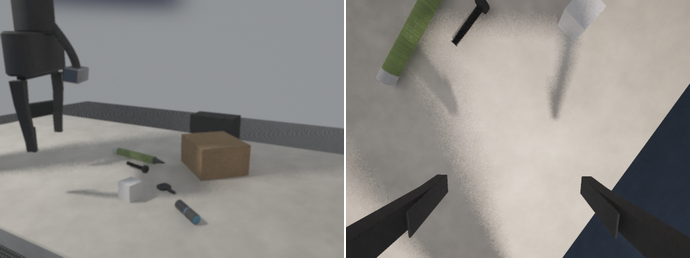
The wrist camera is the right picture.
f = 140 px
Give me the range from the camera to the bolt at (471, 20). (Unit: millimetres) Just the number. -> 152
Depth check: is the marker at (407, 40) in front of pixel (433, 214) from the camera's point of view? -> yes
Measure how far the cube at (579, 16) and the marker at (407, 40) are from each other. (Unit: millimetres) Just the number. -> 182
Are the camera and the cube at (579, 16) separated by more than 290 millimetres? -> no
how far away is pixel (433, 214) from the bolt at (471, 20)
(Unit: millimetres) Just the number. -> 254
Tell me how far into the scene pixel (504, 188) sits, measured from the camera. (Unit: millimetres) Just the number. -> 192
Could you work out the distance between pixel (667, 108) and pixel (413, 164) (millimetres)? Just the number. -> 332
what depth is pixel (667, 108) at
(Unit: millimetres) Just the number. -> 171
